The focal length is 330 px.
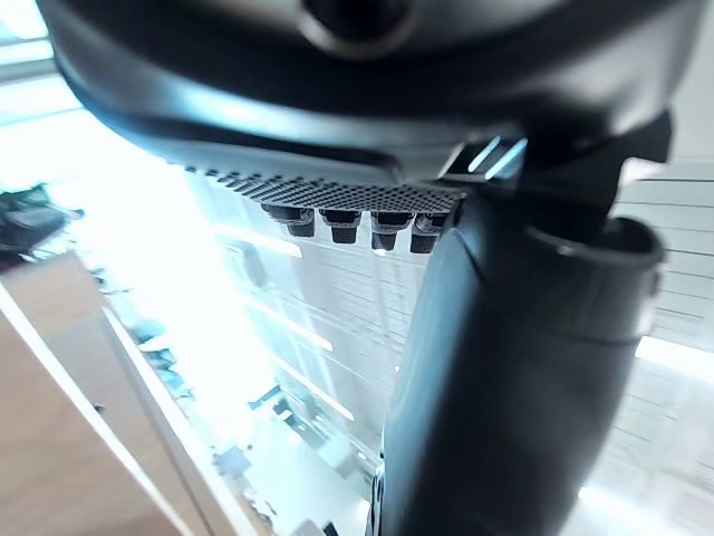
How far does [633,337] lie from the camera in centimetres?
4.2

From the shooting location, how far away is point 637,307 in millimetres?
41

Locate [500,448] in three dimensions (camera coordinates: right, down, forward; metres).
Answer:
(0.019, 0.023, 0.048)

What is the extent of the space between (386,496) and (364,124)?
0.221ft

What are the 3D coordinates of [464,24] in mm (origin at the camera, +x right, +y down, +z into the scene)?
(10, -29, 37)

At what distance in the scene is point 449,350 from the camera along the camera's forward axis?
4.9 centimetres

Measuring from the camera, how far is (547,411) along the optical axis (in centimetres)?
4.5

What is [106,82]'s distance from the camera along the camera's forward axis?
0.043m

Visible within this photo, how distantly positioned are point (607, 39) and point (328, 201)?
0.195 ft

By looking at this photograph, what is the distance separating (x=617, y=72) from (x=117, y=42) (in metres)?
0.059

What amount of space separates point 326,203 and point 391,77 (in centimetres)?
4.8

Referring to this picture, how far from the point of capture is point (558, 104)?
4.1 cm

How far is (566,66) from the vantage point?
38 millimetres

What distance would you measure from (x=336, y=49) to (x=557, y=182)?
0.112 ft

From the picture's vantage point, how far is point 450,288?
50 millimetres

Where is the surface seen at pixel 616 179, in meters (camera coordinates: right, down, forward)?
(0.034, -0.015, 0.046)

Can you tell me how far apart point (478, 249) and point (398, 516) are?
50 mm

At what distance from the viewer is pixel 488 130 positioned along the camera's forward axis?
0.044 m
